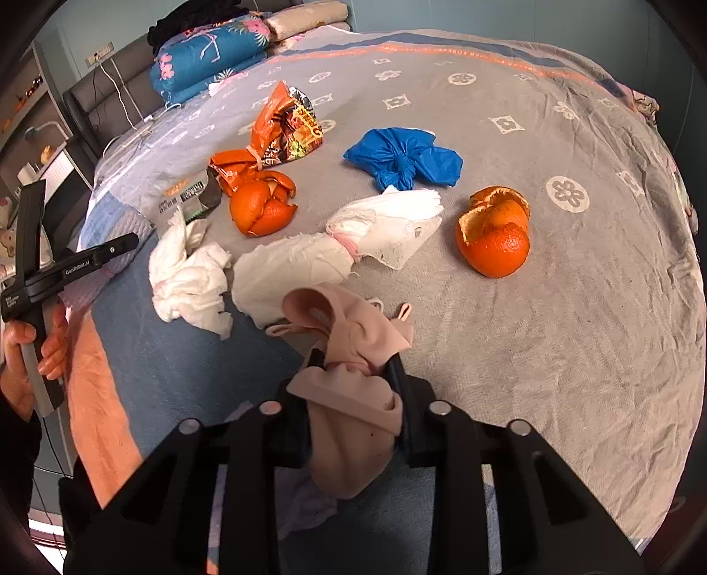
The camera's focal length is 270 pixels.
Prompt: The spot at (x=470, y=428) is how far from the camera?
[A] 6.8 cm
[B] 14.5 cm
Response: A

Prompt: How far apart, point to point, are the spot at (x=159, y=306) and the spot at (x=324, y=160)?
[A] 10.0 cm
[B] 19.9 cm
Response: B

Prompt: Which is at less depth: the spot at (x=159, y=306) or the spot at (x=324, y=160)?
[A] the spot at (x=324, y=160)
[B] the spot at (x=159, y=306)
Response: B

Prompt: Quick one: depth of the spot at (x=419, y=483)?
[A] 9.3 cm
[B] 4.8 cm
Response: A

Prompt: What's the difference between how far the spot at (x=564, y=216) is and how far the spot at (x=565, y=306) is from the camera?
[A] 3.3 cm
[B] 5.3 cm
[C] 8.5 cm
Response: A

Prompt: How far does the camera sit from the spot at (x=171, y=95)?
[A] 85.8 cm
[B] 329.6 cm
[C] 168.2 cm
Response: A

